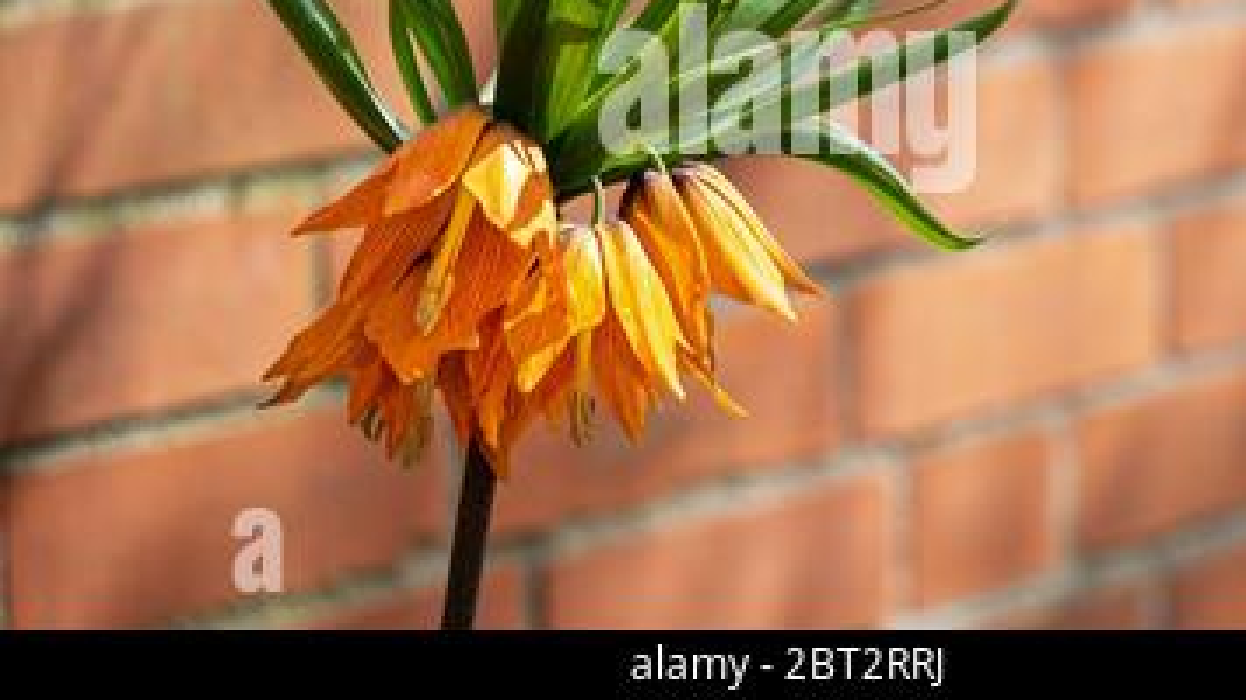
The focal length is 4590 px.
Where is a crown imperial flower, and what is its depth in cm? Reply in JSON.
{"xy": [554, 92], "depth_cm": 117.4}
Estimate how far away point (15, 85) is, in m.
1.488
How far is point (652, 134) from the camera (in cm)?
117.4
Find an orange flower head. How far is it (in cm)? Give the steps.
Location: (435, 285)
Opposite edges: (379, 439), (491, 120)
Apparent size = √((491 − 379)² + (439 − 120)²) = 338 px
True size ≈ 8.5 cm
Distance = focal length × true size ÷ apparent size = 4590 × 8.5 ÷ 338 = 115.4 cm
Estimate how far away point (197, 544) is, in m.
1.575
